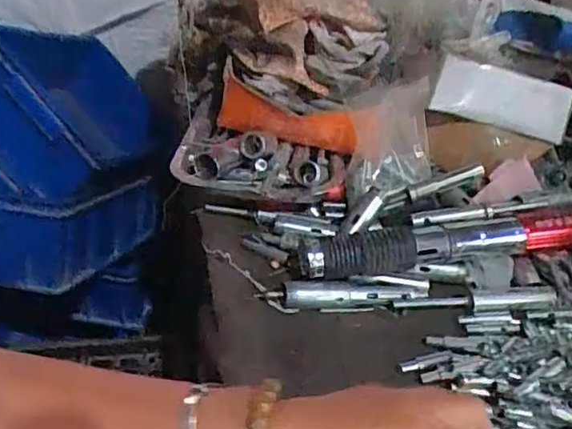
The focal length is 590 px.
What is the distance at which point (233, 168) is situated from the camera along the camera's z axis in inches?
24.29

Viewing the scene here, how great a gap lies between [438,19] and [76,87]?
25.83 inches

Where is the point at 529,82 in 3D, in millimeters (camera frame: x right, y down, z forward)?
(261, -142, 641)

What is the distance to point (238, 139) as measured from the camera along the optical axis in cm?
63.0

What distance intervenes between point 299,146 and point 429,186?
144 millimetres

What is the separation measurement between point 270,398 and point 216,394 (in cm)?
3.4

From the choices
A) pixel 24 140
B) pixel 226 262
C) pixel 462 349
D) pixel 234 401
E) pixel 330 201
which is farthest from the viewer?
pixel 24 140

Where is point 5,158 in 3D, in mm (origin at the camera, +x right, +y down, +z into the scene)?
(-419, -84, 867)

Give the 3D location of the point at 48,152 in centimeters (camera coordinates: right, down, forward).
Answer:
(-34.5, -9.0, 84.4)

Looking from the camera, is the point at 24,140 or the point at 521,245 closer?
the point at 521,245

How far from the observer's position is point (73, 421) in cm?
34.1

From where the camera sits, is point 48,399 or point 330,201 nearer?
point 48,399

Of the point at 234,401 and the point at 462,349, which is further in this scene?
the point at 462,349

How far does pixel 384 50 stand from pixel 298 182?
0.175 m

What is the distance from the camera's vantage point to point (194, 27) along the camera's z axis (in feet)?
2.350

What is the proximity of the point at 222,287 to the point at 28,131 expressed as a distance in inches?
18.79

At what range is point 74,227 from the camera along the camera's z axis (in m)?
0.934

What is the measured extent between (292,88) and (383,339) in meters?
0.267

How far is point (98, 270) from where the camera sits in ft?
3.202

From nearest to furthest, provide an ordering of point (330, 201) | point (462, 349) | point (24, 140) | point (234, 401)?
point (234, 401) → point (462, 349) → point (330, 201) → point (24, 140)

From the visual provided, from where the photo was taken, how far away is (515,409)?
1.483ft

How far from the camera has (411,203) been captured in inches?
24.27

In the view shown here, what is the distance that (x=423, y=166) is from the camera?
2.198ft
